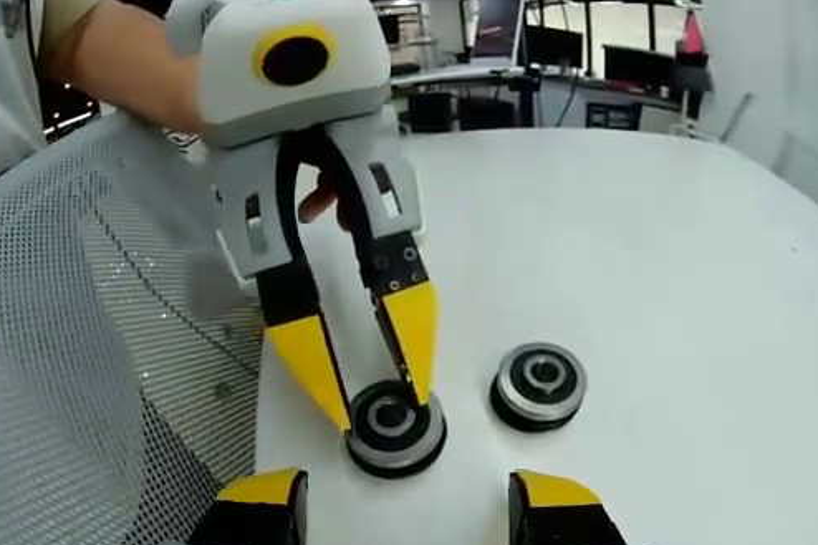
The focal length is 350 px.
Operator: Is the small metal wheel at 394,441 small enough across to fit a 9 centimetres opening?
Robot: yes
